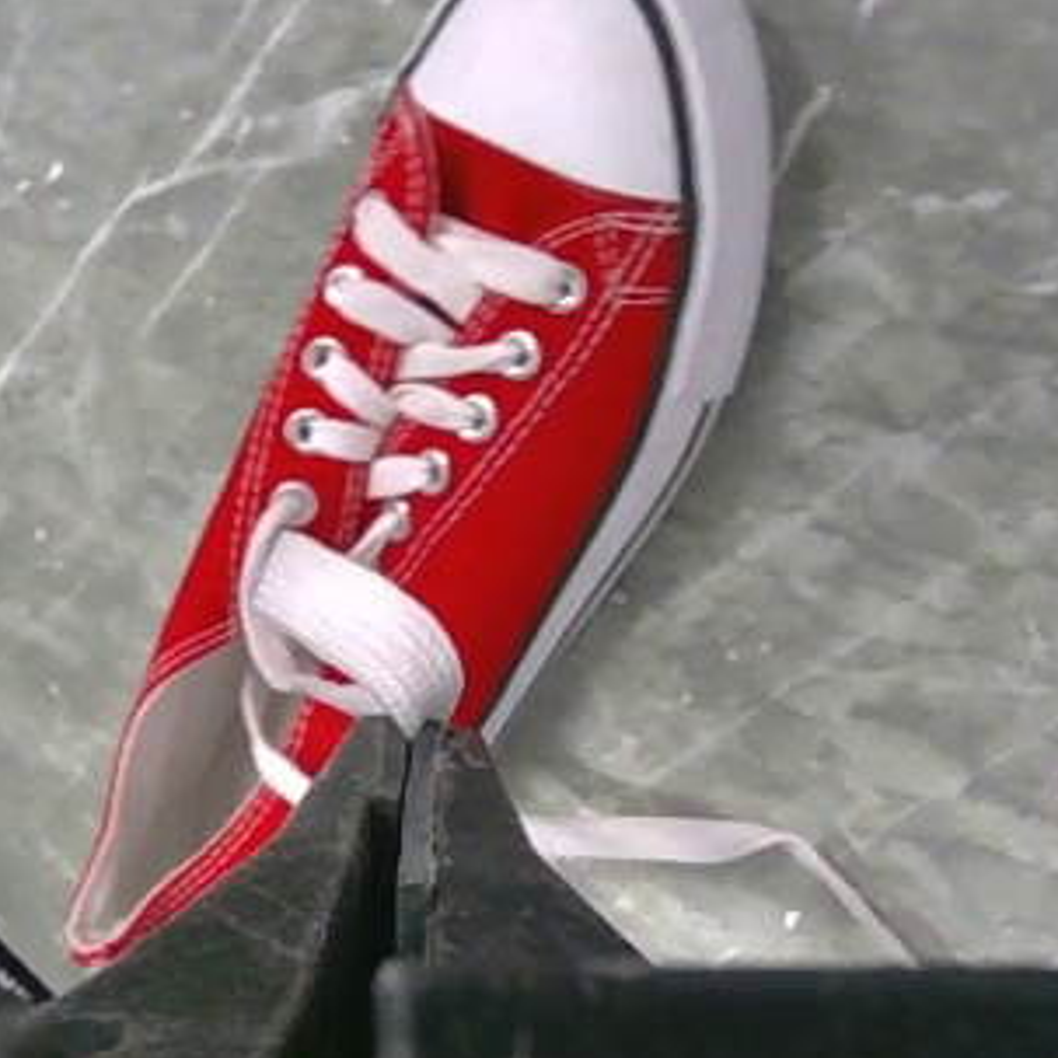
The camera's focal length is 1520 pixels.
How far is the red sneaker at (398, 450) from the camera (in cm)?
32.5
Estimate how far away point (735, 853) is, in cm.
33.3
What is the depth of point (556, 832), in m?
0.357
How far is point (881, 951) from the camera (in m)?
0.319
